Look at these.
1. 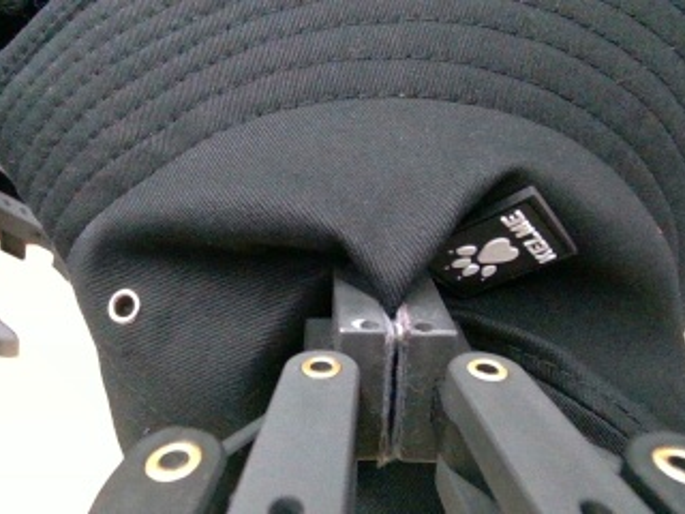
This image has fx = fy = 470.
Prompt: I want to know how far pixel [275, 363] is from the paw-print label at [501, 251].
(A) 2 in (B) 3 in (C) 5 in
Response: A

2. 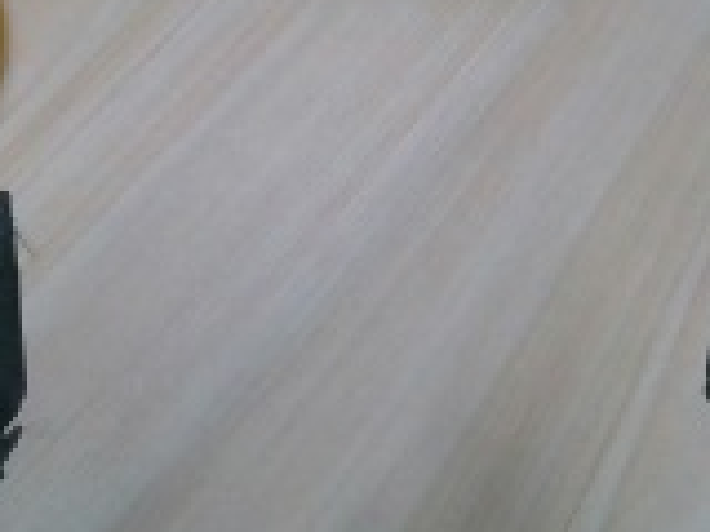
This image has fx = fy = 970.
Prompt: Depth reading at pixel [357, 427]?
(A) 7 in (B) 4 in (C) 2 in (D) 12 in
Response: A

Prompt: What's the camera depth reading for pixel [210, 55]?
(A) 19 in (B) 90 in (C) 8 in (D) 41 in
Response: C

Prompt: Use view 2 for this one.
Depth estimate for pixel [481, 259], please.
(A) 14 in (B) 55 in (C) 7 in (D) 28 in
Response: C

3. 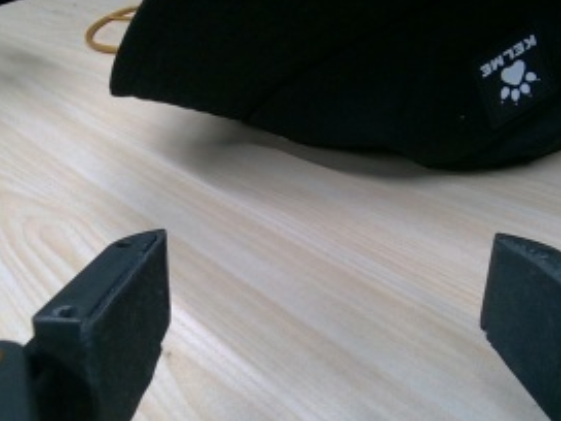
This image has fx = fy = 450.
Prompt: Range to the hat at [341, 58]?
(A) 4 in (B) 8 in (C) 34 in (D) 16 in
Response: B

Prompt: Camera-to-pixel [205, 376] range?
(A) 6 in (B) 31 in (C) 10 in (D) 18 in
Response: A

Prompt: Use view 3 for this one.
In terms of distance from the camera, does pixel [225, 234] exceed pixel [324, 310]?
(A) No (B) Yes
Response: B

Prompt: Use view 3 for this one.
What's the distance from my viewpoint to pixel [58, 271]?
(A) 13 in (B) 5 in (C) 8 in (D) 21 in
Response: C

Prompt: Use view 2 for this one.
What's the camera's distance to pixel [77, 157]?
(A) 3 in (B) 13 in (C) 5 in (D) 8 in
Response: D

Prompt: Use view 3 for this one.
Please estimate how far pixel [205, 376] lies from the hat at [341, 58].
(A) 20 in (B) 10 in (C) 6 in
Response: C

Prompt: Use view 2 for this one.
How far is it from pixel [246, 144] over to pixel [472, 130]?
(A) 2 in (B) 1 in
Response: A

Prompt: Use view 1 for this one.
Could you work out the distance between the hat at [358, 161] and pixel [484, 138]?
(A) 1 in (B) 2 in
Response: A

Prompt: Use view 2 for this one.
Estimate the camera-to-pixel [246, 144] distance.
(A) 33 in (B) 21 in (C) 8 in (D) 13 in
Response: C

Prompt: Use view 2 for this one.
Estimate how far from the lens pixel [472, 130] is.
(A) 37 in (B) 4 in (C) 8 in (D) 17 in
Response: C

